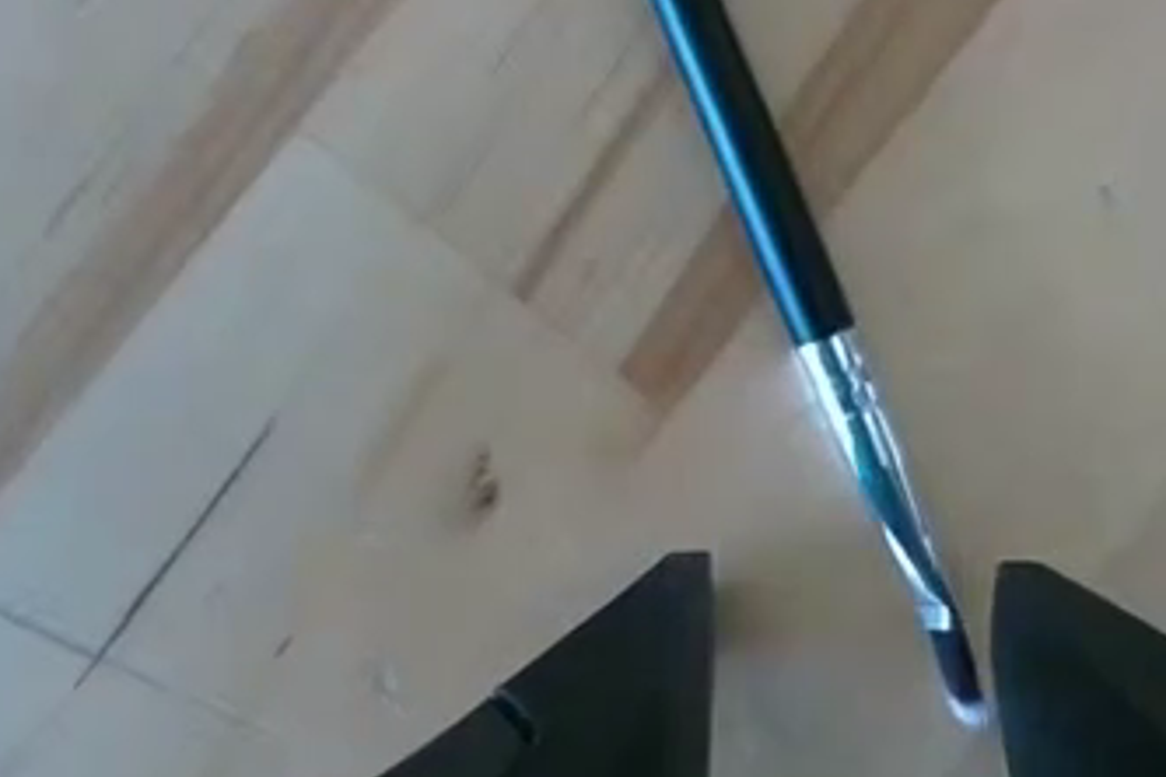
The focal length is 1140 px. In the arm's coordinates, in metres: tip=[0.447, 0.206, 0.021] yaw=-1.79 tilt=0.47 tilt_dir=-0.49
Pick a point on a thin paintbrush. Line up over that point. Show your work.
Thin paintbrush: at (765, 215)
Spot straight below the gripper: (857, 630)
Gap right in the picture ≈ -0.009 m
Gap up in the picture ≈ 0.038 m
Picture right, in the arm's axes = (cos(yaw), sin(yaw)) = (cos(-1.79), sin(-1.79)) = (-0.217, -0.976)
Picture up, in the arm's axes = (-sin(yaw), cos(yaw)) = (0.976, -0.217)
Move = gap right × picture right + gap up × picture up = -0.009 × (-0.217, -0.976) + 0.038 × (0.976, -0.217) = (0.039, 0.001) m
Goal = tip + move = (0.447, 0.206) + (0.039, 0.001) = (0.486, 0.207) m
Length of the move = √(0.039² + 0.001²) = 0.039 m
Lined up before the move (within 0.02 m)? 0.039 ≥ 0.02, so no
